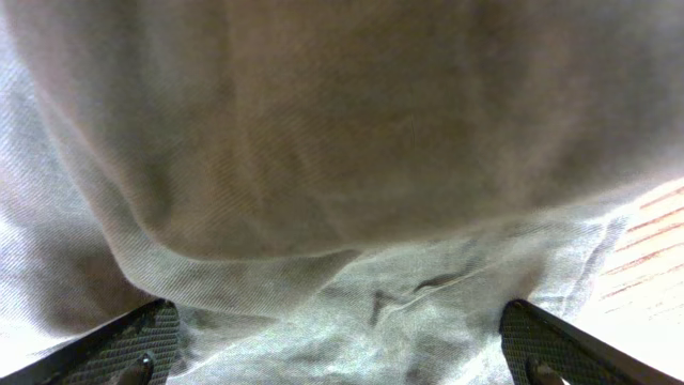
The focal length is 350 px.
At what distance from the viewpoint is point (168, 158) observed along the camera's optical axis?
0.227ft

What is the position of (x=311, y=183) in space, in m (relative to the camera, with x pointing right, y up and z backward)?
(-0.006, 0.002, -0.070)

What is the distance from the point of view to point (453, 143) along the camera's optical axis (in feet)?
0.225

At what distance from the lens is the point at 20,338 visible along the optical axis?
90 mm

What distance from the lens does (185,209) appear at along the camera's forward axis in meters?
0.071

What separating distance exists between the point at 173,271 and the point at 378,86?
60 millimetres

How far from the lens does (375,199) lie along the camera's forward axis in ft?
0.240

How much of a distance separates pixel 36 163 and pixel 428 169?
3.17 inches

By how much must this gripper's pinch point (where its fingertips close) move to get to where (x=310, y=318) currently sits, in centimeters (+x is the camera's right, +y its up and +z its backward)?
(-0.8, 0.0, 0.1)

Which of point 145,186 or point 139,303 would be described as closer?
point 145,186

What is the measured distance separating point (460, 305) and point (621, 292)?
0.046 metres

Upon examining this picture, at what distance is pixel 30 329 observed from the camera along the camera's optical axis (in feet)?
0.289

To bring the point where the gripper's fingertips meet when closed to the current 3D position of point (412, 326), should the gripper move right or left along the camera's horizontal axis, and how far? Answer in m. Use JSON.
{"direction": "right", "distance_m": 0.021}

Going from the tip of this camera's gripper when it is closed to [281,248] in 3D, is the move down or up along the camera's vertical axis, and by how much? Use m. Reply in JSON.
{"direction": "up", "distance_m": 0.022}

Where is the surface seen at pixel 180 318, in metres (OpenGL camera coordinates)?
(-0.043, -0.034, -0.093)

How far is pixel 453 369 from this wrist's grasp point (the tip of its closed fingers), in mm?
41

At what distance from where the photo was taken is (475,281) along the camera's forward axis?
0.294 ft

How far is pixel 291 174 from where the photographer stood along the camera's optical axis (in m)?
0.069

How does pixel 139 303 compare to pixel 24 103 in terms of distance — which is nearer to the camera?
pixel 24 103

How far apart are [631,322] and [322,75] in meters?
0.115

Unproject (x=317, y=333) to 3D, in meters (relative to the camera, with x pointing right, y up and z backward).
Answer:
(-0.006, -0.039, -0.095)

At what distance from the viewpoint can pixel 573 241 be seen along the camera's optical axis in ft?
0.275

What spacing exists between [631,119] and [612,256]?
3.9 cm

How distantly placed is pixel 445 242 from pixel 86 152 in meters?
0.080
